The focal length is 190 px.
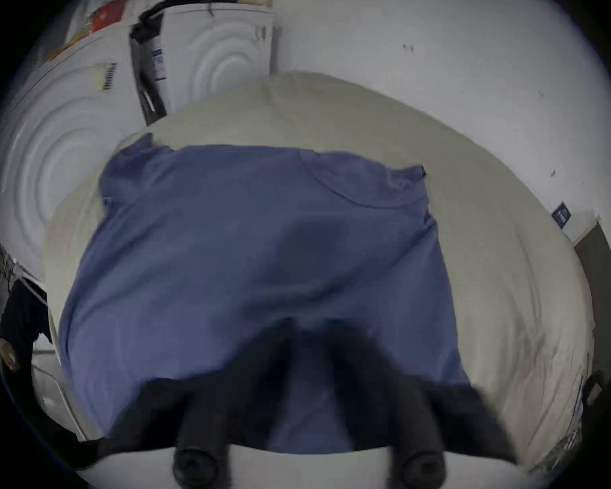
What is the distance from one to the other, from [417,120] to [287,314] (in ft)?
2.03

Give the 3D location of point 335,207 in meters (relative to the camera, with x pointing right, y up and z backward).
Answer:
(0.027, 0.034, -0.171)

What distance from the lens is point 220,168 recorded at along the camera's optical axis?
0.619 feet

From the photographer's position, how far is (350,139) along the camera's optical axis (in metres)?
0.27

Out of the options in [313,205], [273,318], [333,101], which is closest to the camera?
[273,318]

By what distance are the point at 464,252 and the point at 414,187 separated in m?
0.10

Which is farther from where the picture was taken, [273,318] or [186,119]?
[186,119]

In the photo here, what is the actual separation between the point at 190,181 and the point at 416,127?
0.52 meters

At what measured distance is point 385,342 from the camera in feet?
0.38

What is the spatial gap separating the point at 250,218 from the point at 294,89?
0.48 metres

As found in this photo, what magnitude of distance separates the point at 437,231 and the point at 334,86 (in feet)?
2.03

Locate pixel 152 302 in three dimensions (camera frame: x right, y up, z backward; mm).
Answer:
(-120, -45, -114)

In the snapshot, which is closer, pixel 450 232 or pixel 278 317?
pixel 278 317

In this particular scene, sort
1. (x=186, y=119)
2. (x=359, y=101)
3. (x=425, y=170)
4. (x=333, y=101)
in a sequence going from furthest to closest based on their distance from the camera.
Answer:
(x=359, y=101) > (x=333, y=101) > (x=186, y=119) > (x=425, y=170)

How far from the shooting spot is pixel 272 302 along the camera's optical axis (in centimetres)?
12.5

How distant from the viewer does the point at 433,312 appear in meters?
0.13

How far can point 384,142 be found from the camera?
279 mm

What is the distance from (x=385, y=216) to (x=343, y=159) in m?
0.09

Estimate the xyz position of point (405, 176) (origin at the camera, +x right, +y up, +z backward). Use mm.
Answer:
(126, 86, -209)

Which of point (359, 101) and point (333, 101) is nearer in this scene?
point (333, 101)

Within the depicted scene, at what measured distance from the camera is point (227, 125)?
266mm

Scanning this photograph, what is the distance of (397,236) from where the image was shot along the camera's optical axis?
0.16 m

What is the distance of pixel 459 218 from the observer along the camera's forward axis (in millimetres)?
201
